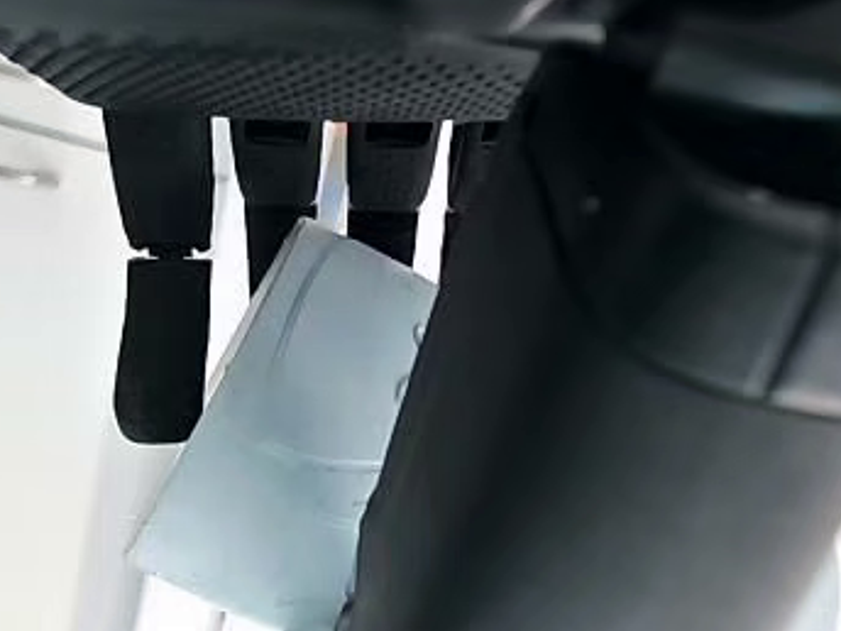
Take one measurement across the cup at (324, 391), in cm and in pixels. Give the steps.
Physical span ≈ 6.0 cm
Opposite edges: (220, 607), (389, 259)
Span in pixels = sqrt((389 - 220)^2 + (607 - 259)^2) = 387 px
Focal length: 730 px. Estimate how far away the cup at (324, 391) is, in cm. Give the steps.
Depth = focal length * physical span / span in pixels = 730 * 6.0 / 387 = 11.3 cm
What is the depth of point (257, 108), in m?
0.09
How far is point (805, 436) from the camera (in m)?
0.04
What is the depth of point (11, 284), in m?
0.50
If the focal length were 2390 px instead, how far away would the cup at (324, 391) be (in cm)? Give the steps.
Depth = focal length * physical span / span in pixels = 2390 * 6.0 / 387 = 37.1 cm
